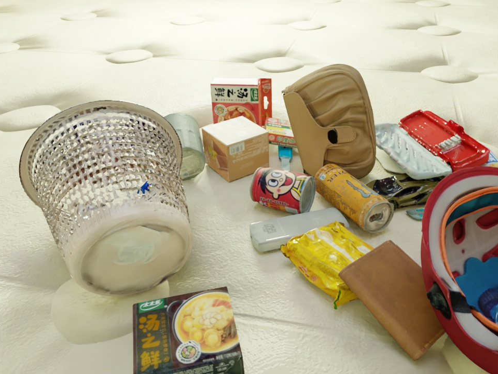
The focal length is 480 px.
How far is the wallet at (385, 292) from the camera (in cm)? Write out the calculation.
Endpoints: (364, 254), (439, 338)
True size ≈ 13.8 cm
Apparent size = √((439 - 364)² + (338 - 254)²) = 113 px
Distance = focal length · true size / apparent size = 480 · 13.8 / 113 = 58.6 cm
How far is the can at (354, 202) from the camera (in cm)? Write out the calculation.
Endpoints: (317, 172), (388, 225)
True size ≈ 14.3 cm
Apparent size = √((388 - 317)² + (225 - 172)²) = 89 px
Distance = focal length · true size / apparent size = 480 · 14.3 / 89 = 77.1 cm
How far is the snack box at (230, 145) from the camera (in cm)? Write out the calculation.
Endpoints: (203, 149), (269, 149)
True size ≈ 12.4 cm
Apparent size = 269 - 203 = 66 px
Distance = focal length · true size / apparent size = 480 · 12.4 / 66 = 90.2 cm
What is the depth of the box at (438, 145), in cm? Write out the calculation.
Endpoints: (375, 128), (488, 159)
True size ≈ 21.5 cm
Apparent size = √((488 - 375)² + (159 - 128)²) = 117 px
Distance = focal length · true size / apparent size = 480 · 21.5 / 117 = 88.2 cm
